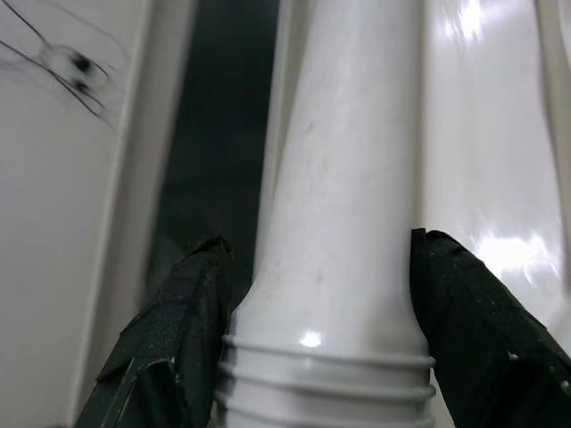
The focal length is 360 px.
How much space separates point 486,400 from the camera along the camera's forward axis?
0.064 meters

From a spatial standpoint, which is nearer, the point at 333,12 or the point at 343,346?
the point at 343,346

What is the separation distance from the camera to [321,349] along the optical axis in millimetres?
66

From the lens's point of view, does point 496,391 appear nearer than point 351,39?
Yes

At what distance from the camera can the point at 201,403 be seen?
68 millimetres

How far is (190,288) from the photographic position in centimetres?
7.1

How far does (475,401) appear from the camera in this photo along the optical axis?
6.7cm

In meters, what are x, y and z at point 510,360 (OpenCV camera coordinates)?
(0.037, 0.025, 0.059)

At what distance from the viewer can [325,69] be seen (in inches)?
3.56

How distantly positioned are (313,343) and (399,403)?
0.019 metres

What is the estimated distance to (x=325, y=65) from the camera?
91mm

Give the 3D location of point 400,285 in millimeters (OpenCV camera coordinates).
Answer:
(24, 16, 76)

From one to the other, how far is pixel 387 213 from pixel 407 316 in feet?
0.073

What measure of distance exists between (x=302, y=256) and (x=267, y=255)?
1.1 centimetres

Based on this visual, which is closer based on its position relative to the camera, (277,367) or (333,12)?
(277,367)

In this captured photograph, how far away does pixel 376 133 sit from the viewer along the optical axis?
0.277 feet
